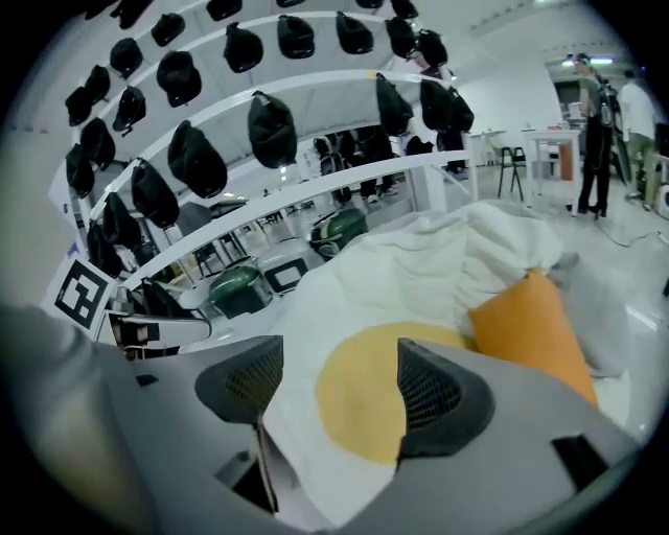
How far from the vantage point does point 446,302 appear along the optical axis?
0.374m

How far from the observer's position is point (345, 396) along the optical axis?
0.293 metres

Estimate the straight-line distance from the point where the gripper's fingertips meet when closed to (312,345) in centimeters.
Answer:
39.0

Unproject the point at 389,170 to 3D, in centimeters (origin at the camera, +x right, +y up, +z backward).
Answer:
(21.4, 36.5, -56.5)

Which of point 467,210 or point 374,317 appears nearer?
point 467,210

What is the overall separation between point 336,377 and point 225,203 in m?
2.260

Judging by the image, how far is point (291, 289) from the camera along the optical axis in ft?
2.753

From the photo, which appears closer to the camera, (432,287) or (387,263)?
(432,287)

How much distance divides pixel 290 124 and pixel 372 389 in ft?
2.284

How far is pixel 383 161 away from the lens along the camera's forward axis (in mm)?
545

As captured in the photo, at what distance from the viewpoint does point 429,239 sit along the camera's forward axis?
1.351 feet

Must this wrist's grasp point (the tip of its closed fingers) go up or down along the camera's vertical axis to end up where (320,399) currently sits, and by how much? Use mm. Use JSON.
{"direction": "down", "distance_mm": 267}

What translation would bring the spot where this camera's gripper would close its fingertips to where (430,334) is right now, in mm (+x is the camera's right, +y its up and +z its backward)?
(255, -139, -253)

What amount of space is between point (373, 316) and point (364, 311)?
3.3 cm

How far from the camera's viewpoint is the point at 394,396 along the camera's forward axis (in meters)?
0.261

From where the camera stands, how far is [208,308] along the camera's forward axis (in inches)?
29.75

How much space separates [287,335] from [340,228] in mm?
594

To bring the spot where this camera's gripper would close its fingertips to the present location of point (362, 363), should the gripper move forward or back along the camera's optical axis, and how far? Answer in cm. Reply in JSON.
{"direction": "forward", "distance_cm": 24.9}

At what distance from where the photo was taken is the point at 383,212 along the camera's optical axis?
134.9 cm

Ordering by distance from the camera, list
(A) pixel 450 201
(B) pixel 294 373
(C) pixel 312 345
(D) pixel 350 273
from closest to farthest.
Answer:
(B) pixel 294 373
(C) pixel 312 345
(D) pixel 350 273
(A) pixel 450 201

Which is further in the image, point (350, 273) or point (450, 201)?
point (450, 201)

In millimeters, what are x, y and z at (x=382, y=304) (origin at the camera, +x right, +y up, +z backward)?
(146, -134, -479)

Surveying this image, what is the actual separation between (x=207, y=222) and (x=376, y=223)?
5.651 feet

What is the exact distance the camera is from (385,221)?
137.6cm

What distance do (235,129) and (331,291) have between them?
0.793 metres

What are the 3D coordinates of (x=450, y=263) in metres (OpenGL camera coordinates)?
(0.303, -0.005, -0.368)

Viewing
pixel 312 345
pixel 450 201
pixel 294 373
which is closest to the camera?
pixel 294 373
